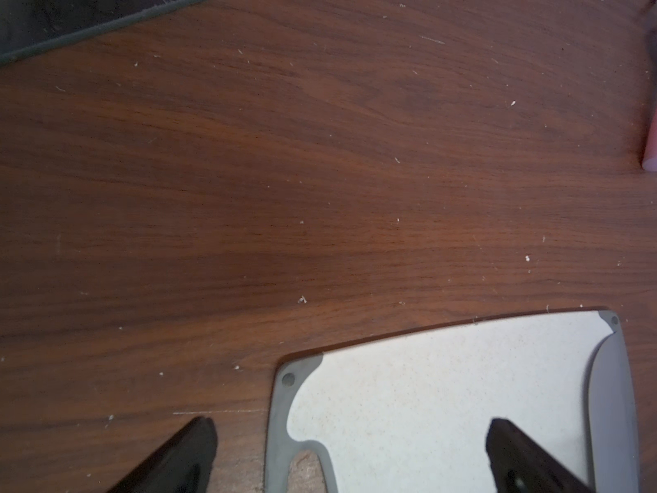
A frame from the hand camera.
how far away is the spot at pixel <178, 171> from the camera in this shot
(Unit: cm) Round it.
17
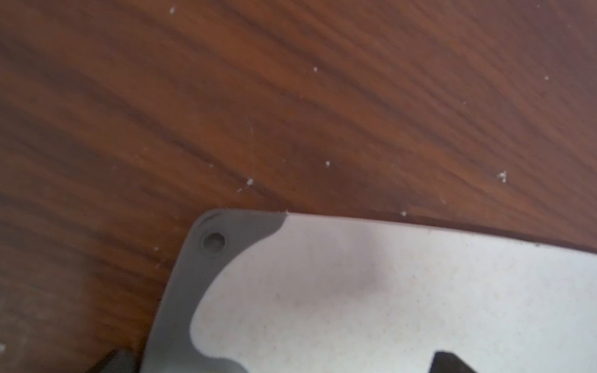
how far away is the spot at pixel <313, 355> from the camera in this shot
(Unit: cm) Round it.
11
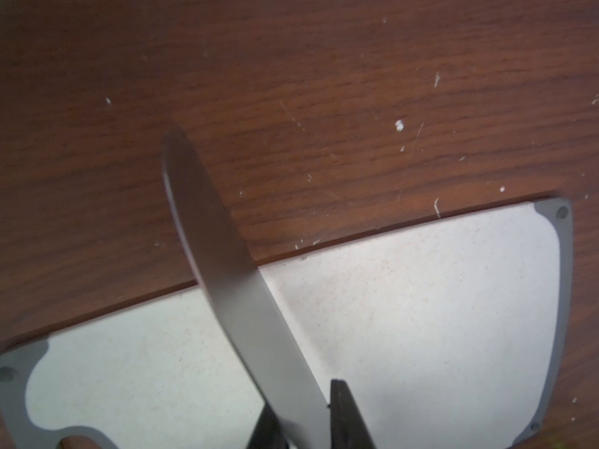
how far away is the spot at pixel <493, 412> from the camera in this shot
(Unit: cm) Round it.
19
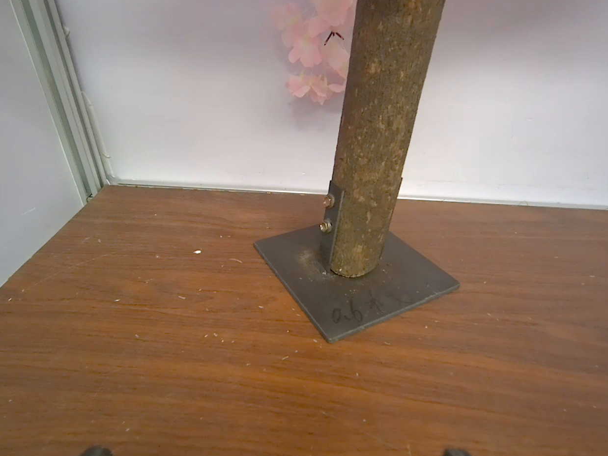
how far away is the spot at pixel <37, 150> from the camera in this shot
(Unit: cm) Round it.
37
